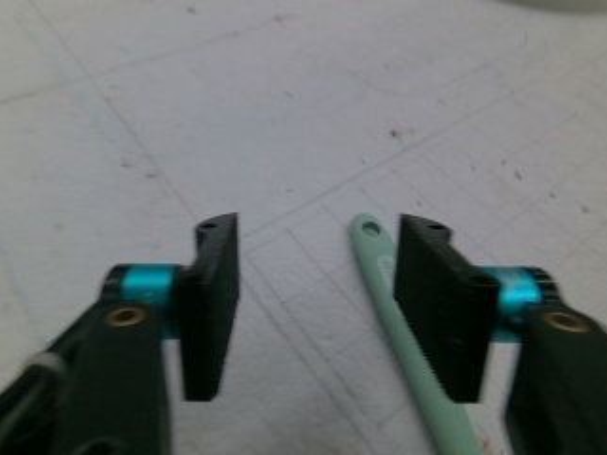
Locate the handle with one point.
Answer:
(393, 313)

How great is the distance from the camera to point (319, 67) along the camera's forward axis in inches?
9.06

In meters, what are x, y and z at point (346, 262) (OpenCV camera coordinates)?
(0.016, 0.013, 0.155)

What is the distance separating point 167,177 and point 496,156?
0.15 metres

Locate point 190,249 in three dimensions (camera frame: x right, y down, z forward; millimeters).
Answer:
(-42, 8, 150)

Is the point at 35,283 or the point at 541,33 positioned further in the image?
the point at 541,33

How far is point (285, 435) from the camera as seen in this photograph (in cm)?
11.7

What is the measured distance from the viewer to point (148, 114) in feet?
0.62

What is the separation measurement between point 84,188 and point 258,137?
0.256 ft

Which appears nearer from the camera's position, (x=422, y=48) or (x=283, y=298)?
(x=283, y=298)

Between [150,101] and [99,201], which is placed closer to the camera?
[99,201]

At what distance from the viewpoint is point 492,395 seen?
0.11 m

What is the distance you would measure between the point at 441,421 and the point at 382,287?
0.04 meters

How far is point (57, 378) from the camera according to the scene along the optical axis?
0.194 ft

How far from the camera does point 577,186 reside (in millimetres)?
196

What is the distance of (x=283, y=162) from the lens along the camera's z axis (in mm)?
182

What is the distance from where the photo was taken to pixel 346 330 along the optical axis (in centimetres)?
13.9

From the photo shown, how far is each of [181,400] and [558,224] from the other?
165 millimetres
